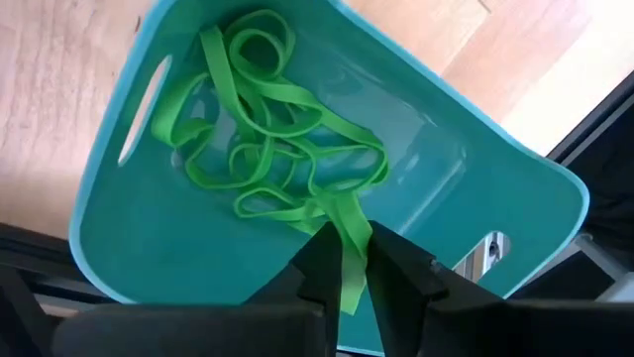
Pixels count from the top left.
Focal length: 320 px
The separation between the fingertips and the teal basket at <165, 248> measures 0.067 meters.
